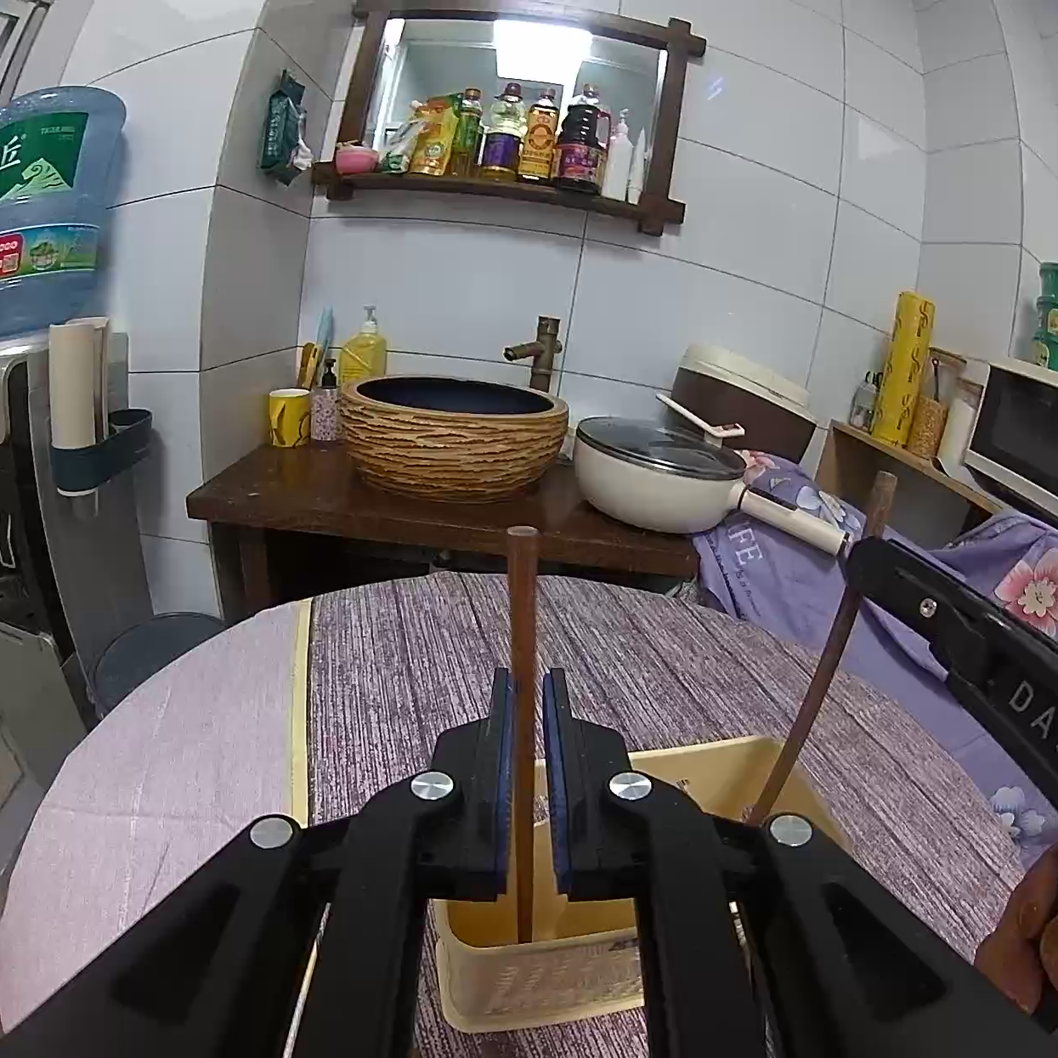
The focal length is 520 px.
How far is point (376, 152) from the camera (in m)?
0.78
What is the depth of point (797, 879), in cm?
5.5
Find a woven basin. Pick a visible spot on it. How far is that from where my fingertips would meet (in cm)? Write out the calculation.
Where the fingertips would meet: pixel (524, 685), depth ≈ 13.1 cm
Woven basin: pixel (447, 438), depth ≈ 70.0 cm
Ahead = object depth − fingertip depth = 70.0 − 13.1 = 56.9 cm
Right of the fingertips ≈ -10.6 cm
Down from the fingertips ≈ -18.6 cm
Distance = √(ahead² + right² + down²) = √(56.9² + (-10.6)² + (-18.6)²) = 60.8 cm
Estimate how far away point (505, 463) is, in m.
0.75
